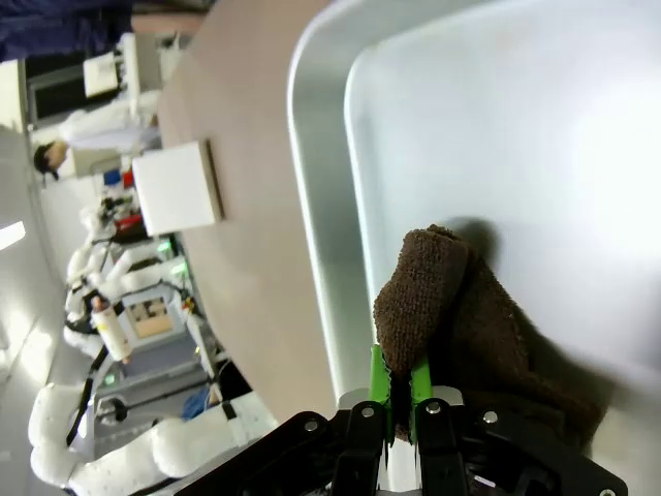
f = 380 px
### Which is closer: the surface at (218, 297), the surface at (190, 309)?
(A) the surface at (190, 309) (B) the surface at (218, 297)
(B)

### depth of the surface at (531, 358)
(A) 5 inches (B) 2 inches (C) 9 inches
(A)

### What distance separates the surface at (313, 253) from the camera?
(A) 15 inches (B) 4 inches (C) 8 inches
(C)

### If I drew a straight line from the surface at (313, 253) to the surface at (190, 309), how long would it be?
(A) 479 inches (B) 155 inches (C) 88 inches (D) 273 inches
(C)

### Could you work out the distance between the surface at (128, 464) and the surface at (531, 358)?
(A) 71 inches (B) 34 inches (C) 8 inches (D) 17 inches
(B)

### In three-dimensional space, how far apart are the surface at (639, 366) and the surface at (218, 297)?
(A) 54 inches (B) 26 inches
(B)

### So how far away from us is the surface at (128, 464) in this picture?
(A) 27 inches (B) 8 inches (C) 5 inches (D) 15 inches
(A)

